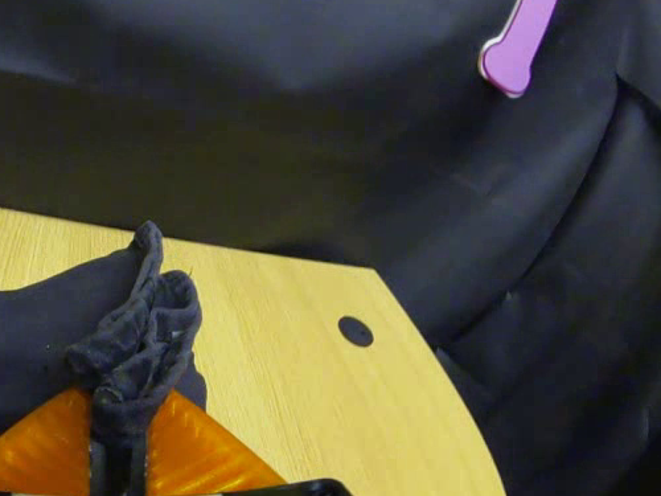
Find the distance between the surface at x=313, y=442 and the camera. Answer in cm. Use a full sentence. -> Relative to the camera, the surface at x=313, y=442 sits at a depth of 38.1 centimeters.
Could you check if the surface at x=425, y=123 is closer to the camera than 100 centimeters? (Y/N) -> Y
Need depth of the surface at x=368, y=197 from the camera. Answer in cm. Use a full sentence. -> Along the camera's viewing axis, the surface at x=368, y=197 is 59.7 centimeters out.
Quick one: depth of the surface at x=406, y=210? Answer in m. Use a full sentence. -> The surface at x=406, y=210 appears at a camera distance of 0.669 meters.
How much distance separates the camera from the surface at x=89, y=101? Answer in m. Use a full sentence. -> The distance between the lens and the surface at x=89, y=101 is 0.301 meters.
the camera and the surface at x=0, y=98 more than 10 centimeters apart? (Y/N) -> Y
